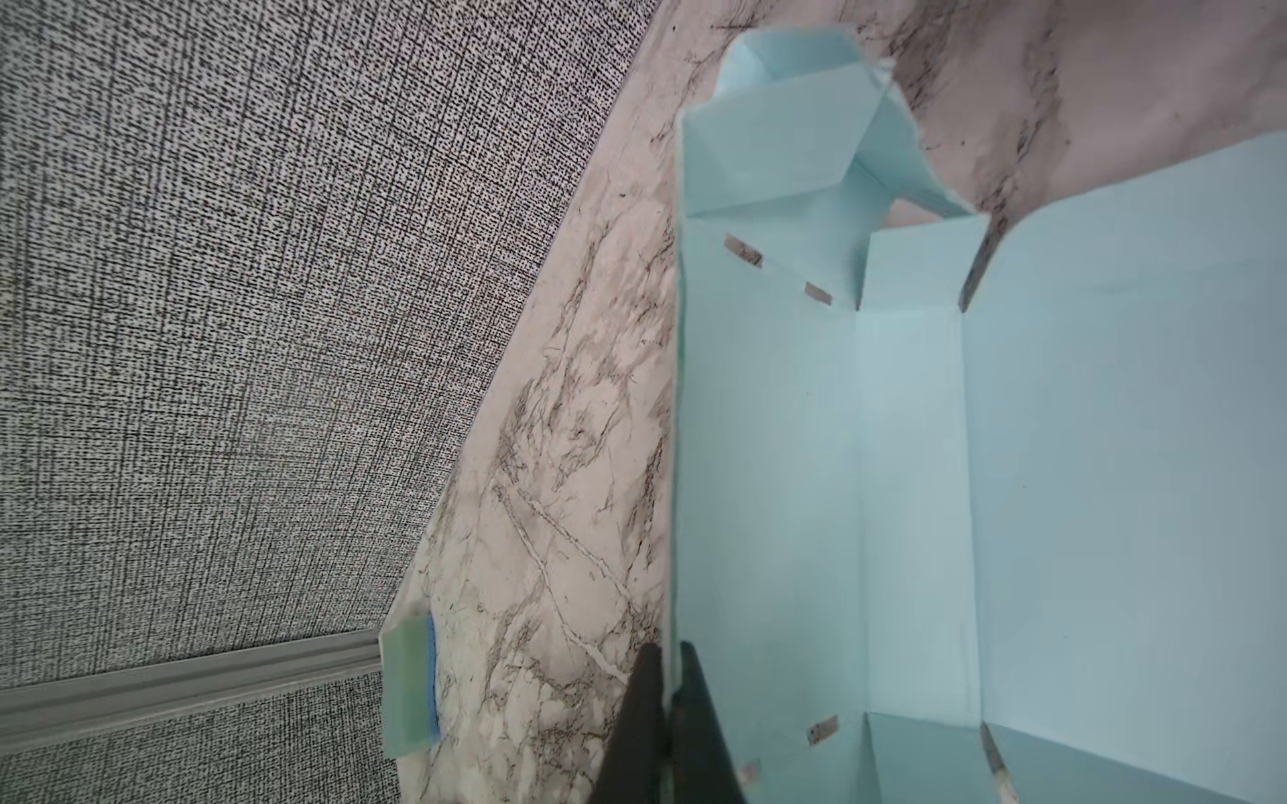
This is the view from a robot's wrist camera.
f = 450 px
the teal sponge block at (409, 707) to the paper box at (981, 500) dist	50.7cm
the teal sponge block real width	5.5cm
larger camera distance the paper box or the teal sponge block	the teal sponge block
